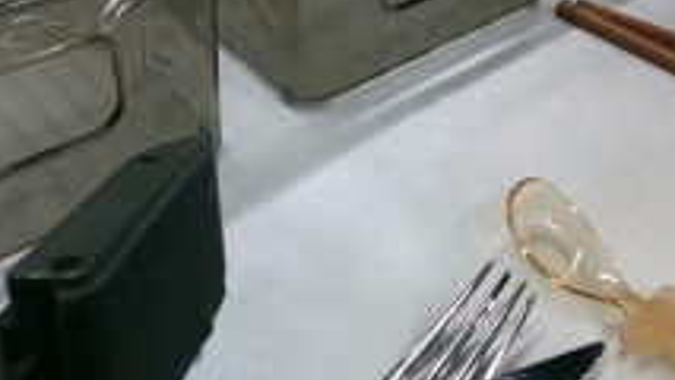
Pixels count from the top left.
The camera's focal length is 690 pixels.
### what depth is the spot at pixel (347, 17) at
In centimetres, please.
23.2 centimetres

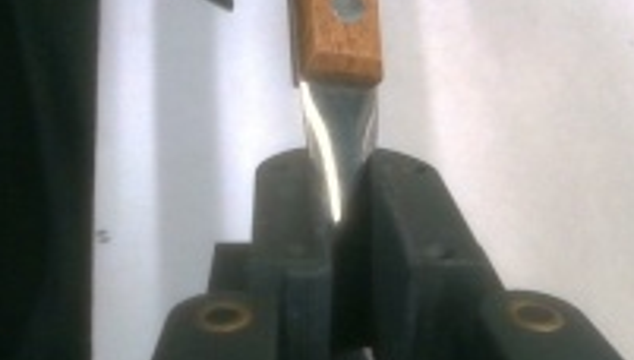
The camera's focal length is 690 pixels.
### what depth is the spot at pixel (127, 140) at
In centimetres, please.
15.3 centimetres

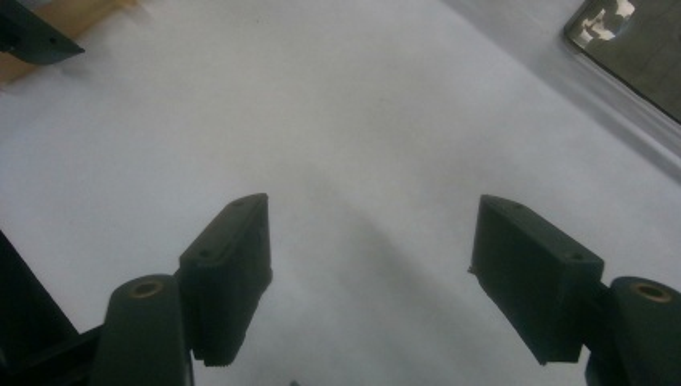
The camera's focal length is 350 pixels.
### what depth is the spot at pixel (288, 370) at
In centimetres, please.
13.0 centimetres

